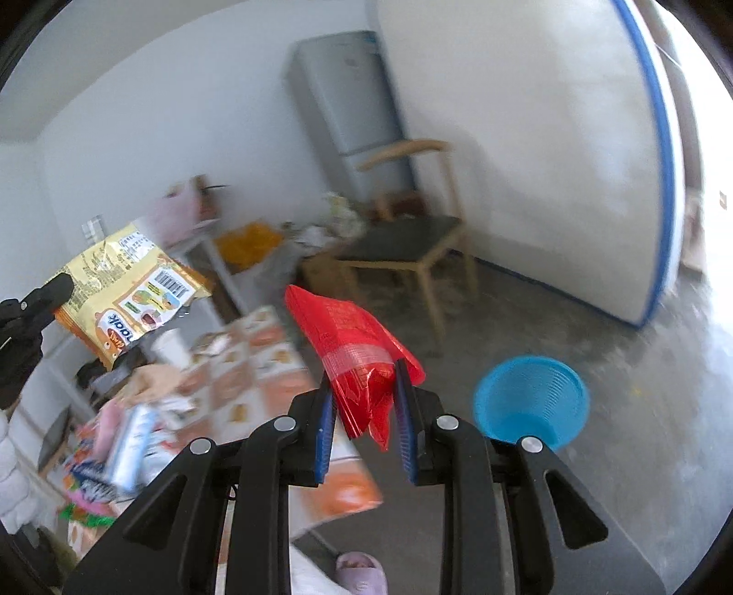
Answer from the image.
* **proximity winner the grey fridge at (353,105) vs the table at (257,348):** The table
* **line length the wooden chair at (412,247) to the grey fridge at (353,105):** 48.4 inches
* **the wooden chair at (412,247) depth from viewpoint:** 33.8 inches
* **depth at the leaning mattress at (550,151):** 28.9 inches
* **distance camera to pixel (281,170):** 79.0 inches
